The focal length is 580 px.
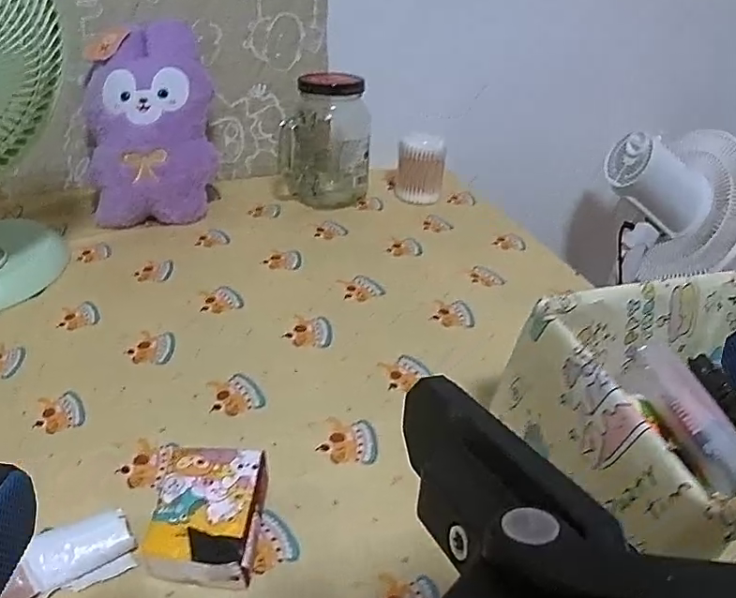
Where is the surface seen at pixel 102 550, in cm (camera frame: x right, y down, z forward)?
(-12.3, 12.2, 23.6)

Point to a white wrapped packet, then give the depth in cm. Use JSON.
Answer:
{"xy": [76, 550], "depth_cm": 23.2}

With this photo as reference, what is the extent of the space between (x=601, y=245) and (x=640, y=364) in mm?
767

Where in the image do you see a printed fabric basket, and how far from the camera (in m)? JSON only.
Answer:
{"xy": [573, 389], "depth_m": 0.264}

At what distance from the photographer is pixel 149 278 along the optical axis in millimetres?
479

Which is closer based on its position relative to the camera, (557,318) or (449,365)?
(557,318)

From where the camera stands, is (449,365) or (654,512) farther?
(449,365)

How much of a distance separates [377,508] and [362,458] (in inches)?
1.48

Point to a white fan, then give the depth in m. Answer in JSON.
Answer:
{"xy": [697, 202], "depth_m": 0.737}

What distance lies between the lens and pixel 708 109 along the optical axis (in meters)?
0.928

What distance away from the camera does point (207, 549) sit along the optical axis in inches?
9.37

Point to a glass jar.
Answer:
(332, 136)

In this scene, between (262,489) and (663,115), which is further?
(663,115)

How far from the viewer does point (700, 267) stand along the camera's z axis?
28.42 inches

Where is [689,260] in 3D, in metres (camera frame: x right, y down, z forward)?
(0.470, -0.056, 0.743)

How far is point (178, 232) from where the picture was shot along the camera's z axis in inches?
21.97

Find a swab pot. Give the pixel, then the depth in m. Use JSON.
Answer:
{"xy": [421, 168], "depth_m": 0.647}

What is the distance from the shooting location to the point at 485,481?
79 mm

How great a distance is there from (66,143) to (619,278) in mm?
772

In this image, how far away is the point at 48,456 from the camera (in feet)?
0.976

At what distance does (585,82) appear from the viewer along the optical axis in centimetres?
80.8

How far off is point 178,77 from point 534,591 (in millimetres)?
589

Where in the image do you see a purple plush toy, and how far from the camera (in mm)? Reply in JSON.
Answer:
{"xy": [153, 127], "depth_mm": 528}
